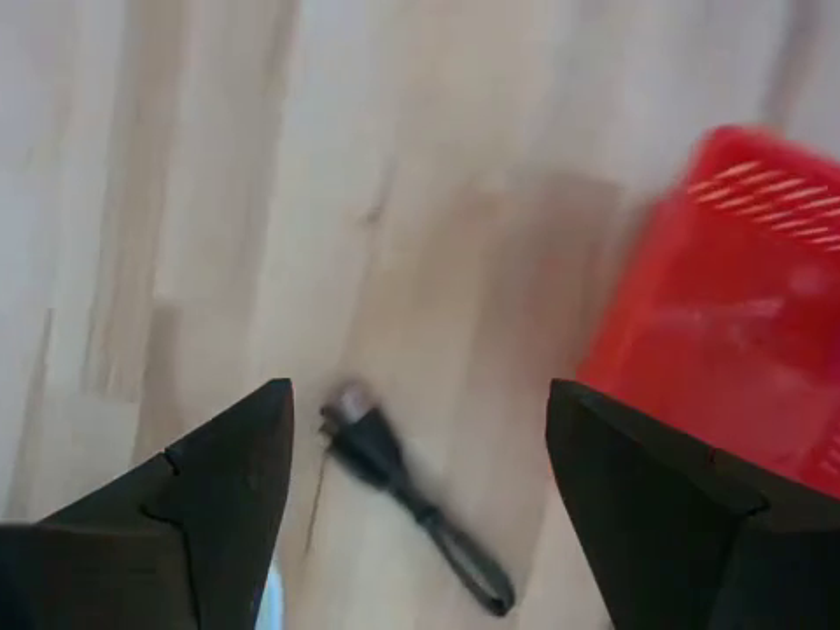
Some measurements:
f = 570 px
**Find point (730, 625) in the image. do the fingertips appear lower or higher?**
Higher

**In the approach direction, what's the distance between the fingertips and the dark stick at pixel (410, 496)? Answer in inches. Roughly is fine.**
About 4 inches

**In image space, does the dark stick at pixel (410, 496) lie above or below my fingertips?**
Below

